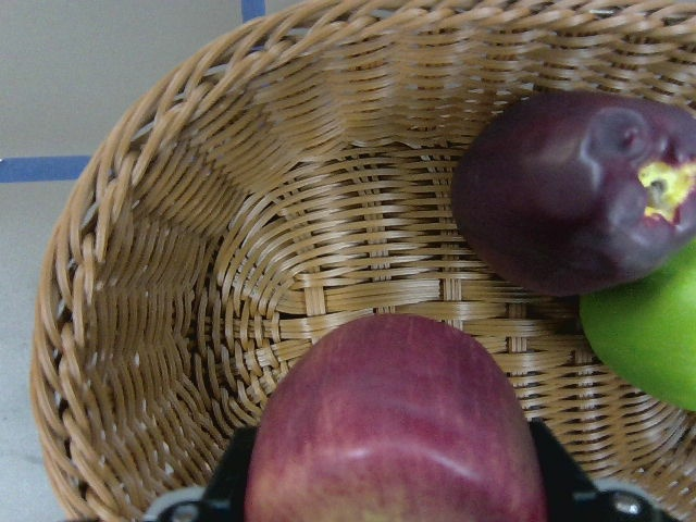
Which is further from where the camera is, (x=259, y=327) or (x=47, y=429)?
(x=259, y=327)

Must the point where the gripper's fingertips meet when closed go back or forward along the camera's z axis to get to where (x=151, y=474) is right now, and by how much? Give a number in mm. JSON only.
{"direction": "forward", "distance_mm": 19}

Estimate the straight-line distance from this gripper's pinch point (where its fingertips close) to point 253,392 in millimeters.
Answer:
80

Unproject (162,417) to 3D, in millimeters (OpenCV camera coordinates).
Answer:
(-73, 61, 191)

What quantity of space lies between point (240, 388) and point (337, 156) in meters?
0.109

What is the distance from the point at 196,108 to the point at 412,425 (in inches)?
4.41

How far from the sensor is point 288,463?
0.124m

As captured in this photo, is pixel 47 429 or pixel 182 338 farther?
pixel 182 338

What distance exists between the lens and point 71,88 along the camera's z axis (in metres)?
0.205

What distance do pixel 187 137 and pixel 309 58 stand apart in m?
0.047

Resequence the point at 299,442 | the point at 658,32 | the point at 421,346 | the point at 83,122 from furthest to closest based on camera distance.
the point at 83,122 > the point at 658,32 > the point at 421,346 > the point at 299,442

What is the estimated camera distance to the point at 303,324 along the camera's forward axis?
0.715 feet

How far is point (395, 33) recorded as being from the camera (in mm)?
167

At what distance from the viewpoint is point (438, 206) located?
0.743ft

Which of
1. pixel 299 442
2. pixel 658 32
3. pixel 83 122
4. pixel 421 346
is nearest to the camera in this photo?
pixel 299 442

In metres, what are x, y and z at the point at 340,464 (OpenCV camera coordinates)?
(-0.003, 0.050, 0.120)

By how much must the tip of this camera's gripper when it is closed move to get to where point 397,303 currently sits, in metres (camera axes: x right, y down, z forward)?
(0.008, -0.039, 0.065)

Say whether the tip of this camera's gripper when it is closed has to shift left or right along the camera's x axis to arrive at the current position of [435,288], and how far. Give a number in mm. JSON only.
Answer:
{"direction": "right", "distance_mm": 26}

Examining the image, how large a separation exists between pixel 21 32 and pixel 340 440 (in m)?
0.204

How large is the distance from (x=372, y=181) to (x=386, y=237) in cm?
2.6

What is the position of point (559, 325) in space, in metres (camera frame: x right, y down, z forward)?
(0.097, 0.032, 0.238)

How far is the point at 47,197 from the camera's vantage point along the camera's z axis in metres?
0.205

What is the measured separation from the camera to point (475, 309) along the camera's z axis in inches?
9.06

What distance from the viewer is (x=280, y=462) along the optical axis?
125mm

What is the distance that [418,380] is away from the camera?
136 millimetres

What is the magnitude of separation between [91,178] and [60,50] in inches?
3.61
